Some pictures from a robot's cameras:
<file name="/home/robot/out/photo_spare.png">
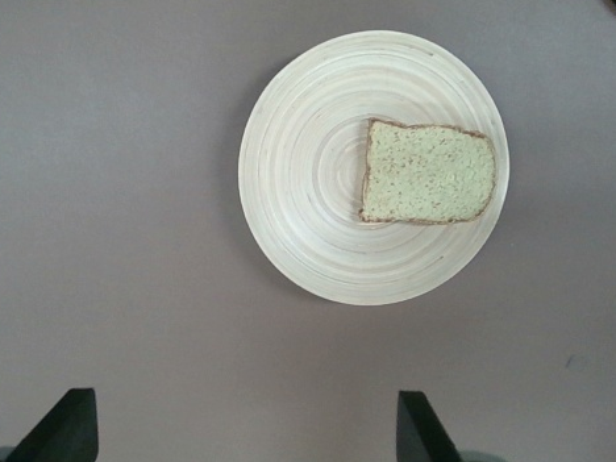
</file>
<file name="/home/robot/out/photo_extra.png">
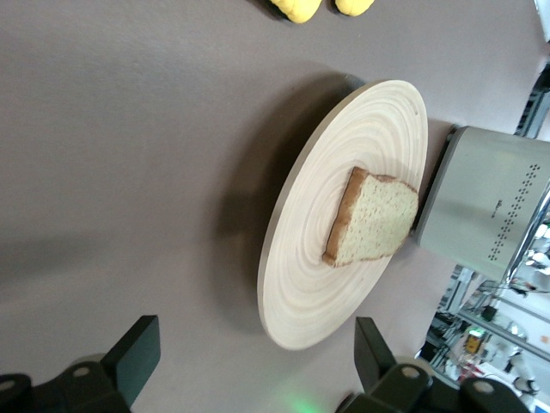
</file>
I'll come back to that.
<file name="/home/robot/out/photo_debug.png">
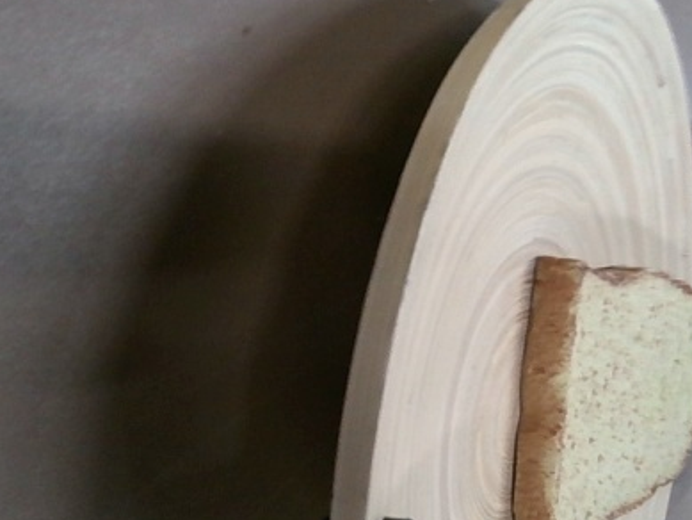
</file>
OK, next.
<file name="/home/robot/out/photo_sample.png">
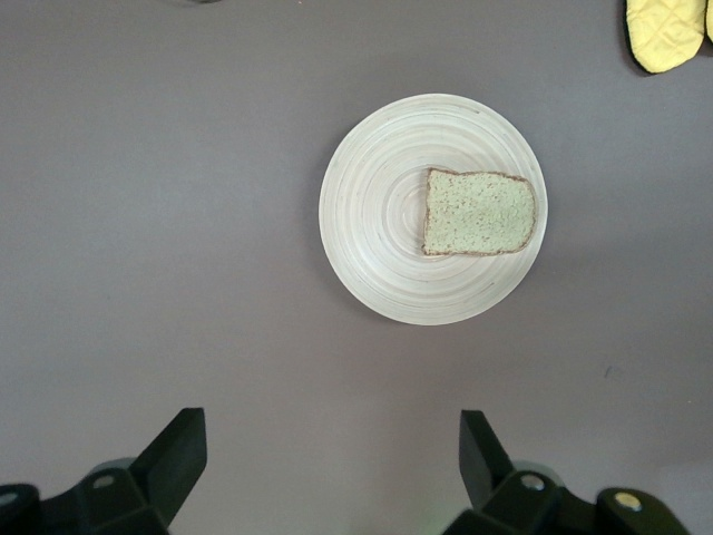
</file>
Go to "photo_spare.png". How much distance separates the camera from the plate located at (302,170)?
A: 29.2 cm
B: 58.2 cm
B
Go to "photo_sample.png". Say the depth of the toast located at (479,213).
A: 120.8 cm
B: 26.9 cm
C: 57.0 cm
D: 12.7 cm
C
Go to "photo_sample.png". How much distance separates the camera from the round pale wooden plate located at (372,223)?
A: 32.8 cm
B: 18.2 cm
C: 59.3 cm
C
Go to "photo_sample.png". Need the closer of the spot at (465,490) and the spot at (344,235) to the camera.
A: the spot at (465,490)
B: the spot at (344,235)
B
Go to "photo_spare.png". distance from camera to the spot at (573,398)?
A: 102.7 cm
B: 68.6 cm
B
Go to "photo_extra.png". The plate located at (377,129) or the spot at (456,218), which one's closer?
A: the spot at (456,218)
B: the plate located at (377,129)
B
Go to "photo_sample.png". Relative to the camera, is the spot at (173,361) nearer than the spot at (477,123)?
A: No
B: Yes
A
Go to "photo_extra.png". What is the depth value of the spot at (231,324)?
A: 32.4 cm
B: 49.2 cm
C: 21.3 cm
A
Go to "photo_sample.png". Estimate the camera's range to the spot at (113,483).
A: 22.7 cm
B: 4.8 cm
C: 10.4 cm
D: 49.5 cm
C
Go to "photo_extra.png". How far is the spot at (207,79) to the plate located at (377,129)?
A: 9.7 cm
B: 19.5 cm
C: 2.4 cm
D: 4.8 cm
B
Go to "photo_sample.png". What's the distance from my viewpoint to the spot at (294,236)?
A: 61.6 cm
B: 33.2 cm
A
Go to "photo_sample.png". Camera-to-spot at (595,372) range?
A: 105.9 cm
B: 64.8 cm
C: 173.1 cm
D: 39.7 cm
B
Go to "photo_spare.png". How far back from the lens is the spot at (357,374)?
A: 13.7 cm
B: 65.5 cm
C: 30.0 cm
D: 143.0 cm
B
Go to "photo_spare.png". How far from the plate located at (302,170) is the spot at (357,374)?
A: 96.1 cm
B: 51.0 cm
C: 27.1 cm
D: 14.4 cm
C
